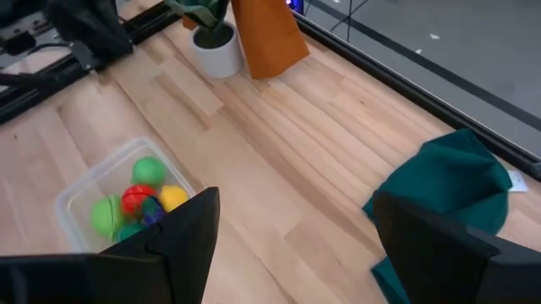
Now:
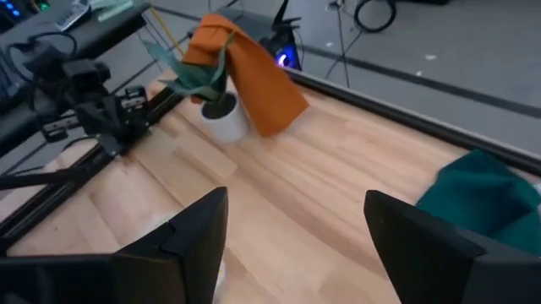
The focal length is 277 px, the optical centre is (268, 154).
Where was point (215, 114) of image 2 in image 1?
[207, 44]
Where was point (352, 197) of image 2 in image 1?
[334, 154]
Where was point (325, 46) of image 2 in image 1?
[332, 2]
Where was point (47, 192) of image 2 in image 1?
[8, 95]
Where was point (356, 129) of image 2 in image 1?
[351, 88]
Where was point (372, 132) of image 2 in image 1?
[366, 94]
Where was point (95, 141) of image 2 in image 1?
[68, 50]
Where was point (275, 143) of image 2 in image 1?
[266, 88]
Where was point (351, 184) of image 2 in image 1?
[335, 142]
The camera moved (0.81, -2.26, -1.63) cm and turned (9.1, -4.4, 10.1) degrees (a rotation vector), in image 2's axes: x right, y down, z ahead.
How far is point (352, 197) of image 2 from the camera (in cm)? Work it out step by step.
In image 1: (334, 154)
Lens distortion: small
With the camera's turn undone = (334, 154) rotated by (-9.1, 4.4, -10.1) degrees = (360, 185)
Disparity in y = 185 − 197 = -12 px
Pixels from centre = 185 − 154 = 31 px
Depth = (focal length × move down − pixels from centre × move ahead) ÷ disparity = (277 × (-2.26) − 31 × (-1.63)) ÷ (-12) = (-626.02 − (-50.53)) ÷ (-12) = -575.49 ÷ (-12) = 48.0 cm
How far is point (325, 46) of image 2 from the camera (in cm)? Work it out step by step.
In image 1: (332, 2)
Lens distortion: small
With the camera's turn undone = (332, 2) rotated by (-9.1, 4.4, -10.1) degrees = (327, 43)
Disparity in y = 43 − 46 = -3 px, too small to triangulate
Depth by eye ≈ 212.3 cm
